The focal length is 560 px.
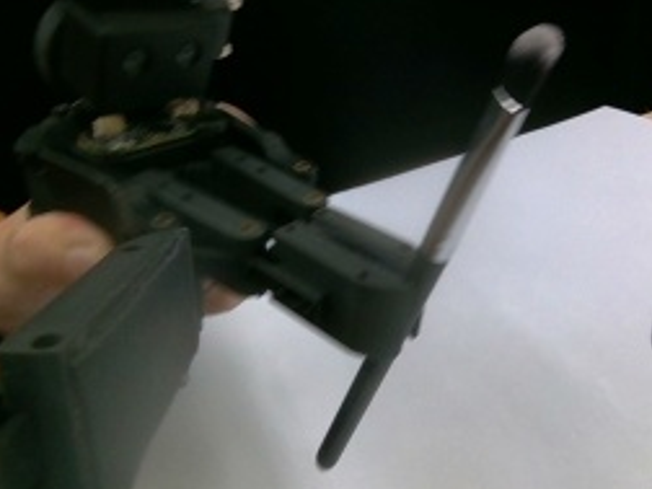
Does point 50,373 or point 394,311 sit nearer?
point 50,373

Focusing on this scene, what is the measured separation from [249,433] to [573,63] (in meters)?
1.20

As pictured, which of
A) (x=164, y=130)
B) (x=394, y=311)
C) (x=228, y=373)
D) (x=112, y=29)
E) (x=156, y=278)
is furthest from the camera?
(x=228, y=373)

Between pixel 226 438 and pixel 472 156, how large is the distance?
246 millimetres

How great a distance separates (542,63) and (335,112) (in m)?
1.04

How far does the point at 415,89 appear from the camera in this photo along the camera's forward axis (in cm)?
112.9

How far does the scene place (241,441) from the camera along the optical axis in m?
0.31

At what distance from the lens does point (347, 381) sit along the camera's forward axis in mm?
323

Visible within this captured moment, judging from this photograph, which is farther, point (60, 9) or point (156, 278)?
point (60, 9)

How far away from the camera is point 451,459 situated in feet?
0.86

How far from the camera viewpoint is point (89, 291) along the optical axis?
81 mm

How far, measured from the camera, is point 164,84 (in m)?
0.18

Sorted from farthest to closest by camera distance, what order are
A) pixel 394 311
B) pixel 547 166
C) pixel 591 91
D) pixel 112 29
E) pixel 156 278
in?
1. pixel 591 91
2. pixel 547 166
3. pixel 112 29
4. pixel 394 311
5. pixel 156 278

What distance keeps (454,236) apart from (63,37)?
125 mm

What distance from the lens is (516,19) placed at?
1122 mm

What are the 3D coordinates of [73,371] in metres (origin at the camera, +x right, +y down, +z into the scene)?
(-0.029, 0.014, 0.068)

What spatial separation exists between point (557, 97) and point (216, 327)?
1.12 meters

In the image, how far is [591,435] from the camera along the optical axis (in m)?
0.25

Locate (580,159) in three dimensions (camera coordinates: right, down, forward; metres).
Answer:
(0.227, -0.076, 0.480)

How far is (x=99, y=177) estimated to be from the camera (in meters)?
0.16

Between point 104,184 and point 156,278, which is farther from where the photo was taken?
point 104,184

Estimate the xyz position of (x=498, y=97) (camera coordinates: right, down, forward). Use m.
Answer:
(0.033, -0.028, 0.104)

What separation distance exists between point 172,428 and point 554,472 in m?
0.20
